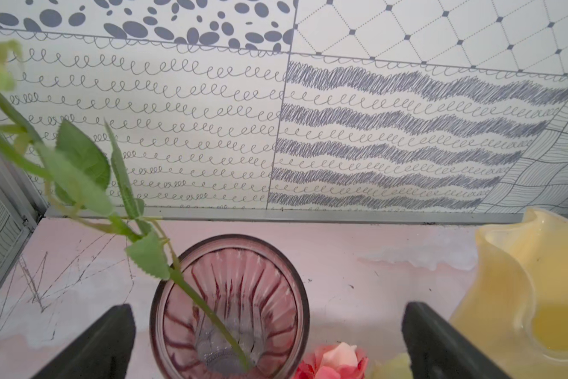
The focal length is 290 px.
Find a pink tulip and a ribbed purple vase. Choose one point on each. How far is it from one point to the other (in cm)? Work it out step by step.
Pink tulip: at (331, 370), depth ≈ 29.2 cm
Ribbed purple vase: at (243, 277), depth ≈ 22.1 cm
Offset across the image ≈ 14.3 cm
Depth offset = 29.2 − 22.1 = 7.1 cm
Total distance = √(offset across the image² + depth offset²) = √(14.3² + 7.1²) = 16.0 cm
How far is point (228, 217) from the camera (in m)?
0.500
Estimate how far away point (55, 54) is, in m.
0.331
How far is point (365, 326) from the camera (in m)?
0.387
